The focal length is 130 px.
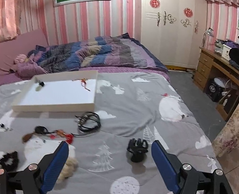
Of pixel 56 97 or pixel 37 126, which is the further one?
pixel 56 97

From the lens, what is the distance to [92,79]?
543 millimetres

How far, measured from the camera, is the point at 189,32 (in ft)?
7.150

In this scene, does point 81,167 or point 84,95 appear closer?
point 81,167

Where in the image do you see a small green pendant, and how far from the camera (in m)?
(40, 87), 0.479 m

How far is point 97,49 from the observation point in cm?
152.3

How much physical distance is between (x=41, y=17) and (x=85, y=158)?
339.1 centimetres

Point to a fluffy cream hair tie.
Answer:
(69,167)

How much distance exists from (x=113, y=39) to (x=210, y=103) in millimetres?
2197

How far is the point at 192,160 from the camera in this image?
9.84 inches

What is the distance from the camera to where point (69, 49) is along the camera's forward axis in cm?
174.1

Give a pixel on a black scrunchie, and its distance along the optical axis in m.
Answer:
[9,160], 0.204 m

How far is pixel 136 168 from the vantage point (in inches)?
9.49

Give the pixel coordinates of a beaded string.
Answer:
(27, 136)

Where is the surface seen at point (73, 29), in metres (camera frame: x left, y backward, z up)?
(1.052, -2.540, 1.631)

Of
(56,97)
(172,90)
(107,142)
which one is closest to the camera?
(107,142)

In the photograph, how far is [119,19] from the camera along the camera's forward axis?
2.526m

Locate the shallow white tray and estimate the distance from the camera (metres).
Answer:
(53, 107), 0.355 metres

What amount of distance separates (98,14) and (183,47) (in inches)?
80.04

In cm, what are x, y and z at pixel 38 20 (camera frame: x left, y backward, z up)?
(192.0, -217.6, 195.2)

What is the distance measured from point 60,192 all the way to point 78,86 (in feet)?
1.316

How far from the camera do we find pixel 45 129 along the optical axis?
30.4cm
